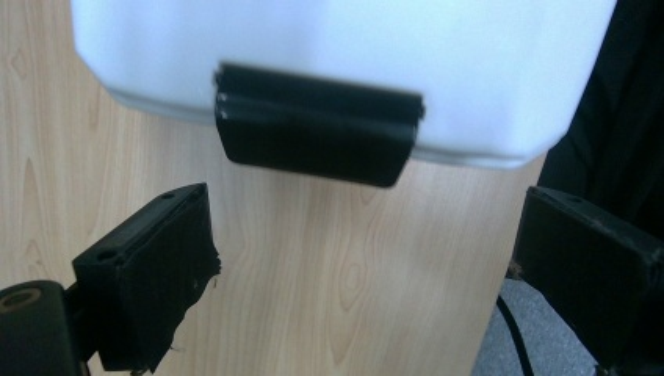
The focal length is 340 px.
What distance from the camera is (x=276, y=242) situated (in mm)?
286

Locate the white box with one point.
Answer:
(337, 71)

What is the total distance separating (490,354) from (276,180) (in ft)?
2.819

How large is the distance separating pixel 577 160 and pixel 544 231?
0.841ft

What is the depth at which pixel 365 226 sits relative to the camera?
0.913 feet

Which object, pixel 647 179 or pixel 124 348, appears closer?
pixel 124 348

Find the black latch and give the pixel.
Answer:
(313, 129)

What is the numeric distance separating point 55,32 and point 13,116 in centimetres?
7.9

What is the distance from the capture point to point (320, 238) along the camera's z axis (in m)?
0.284

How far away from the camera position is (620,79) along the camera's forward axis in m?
0.251

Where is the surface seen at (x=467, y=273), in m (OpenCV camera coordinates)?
(0.113, 0.071, 0.283)

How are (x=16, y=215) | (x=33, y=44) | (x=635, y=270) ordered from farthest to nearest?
(x=16, y=215) → (x=33, y=44) → (x=635, y=270)

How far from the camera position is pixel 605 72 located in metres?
0.253

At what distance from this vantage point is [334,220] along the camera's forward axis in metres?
0.279

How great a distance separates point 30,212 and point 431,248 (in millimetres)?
344

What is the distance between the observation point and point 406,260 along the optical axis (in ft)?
0.931

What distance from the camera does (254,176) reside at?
0.274 metres

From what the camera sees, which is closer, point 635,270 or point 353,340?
point 635,270

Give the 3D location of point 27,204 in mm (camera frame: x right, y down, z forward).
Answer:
(-262, 14, 290)
